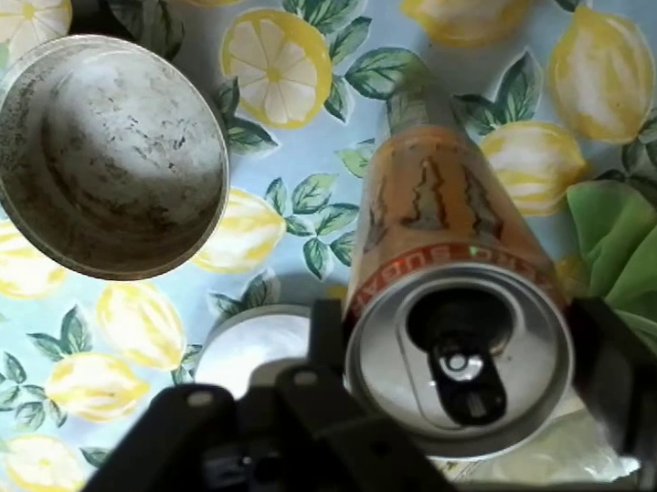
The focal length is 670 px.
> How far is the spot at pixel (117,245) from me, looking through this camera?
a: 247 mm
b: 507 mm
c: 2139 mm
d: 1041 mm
b
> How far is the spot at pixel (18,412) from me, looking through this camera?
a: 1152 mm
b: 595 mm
b
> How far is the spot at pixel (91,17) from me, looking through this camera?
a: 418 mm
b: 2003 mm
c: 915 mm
a
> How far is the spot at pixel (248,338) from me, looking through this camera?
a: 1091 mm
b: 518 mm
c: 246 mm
b
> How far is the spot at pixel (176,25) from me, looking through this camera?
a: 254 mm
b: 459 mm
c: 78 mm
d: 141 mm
b
